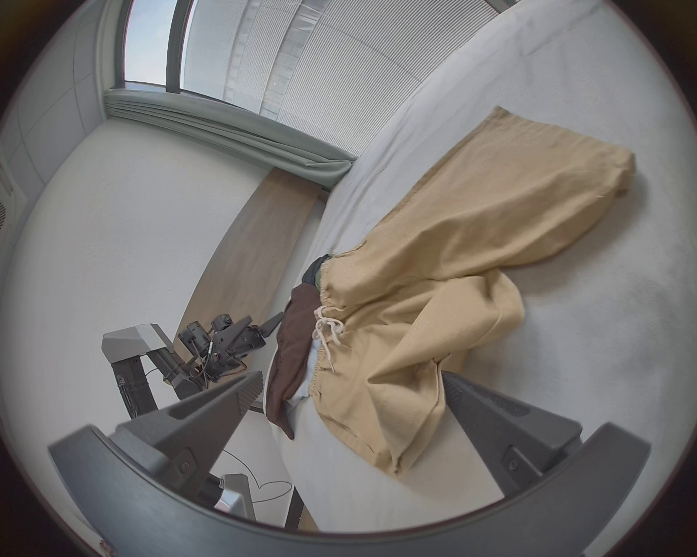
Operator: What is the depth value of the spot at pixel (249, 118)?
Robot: 84.6 centimeters
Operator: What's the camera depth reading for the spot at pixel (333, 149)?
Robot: 104.4 centimeters
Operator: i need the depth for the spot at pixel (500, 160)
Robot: 14.4 centimeters
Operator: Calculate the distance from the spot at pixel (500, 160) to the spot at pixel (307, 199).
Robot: 123.9 centimeters
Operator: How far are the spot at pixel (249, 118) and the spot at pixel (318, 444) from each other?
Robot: 150.2 centimeters
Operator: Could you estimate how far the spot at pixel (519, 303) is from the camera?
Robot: 8.6 centimeters
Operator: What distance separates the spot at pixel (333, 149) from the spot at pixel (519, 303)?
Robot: 128.7 centimeters
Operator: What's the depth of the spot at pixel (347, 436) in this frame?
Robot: 19.5 centimeters
